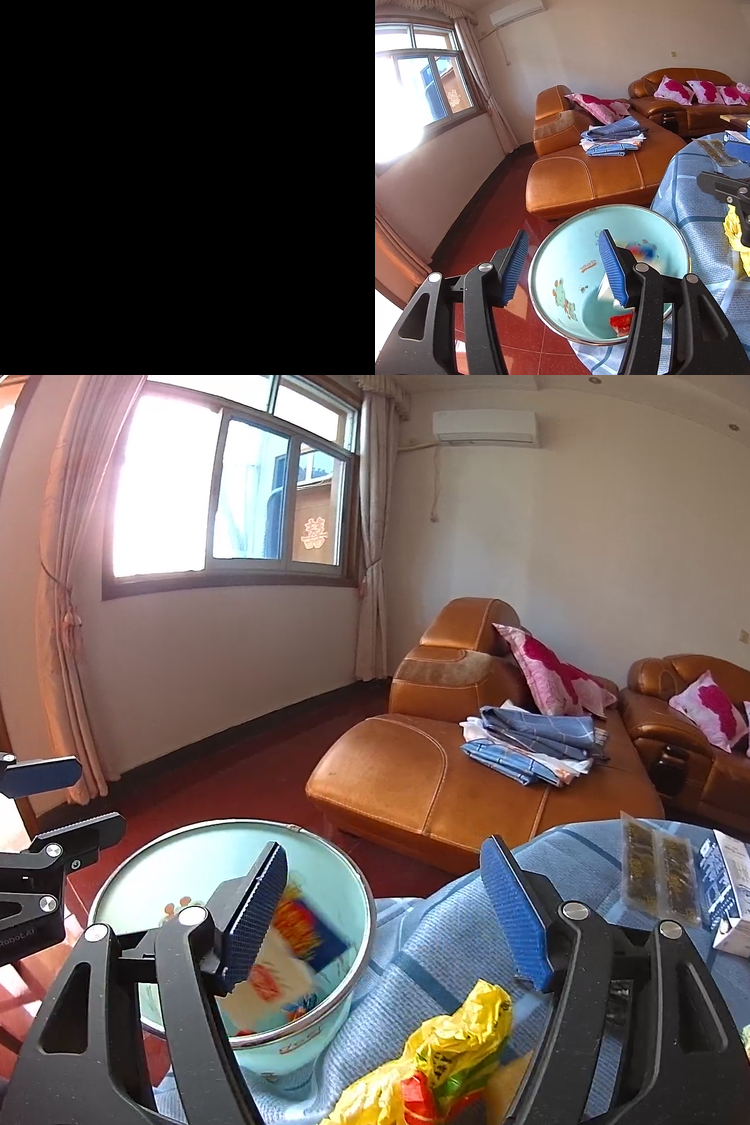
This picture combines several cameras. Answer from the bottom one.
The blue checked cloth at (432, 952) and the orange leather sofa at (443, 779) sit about 68 centimetres from each other.
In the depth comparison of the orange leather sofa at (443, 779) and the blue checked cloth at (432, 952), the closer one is the blue checked cloth.
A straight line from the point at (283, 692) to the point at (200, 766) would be 68 centimetres long.
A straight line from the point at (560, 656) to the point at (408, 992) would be 247 centimetres long.
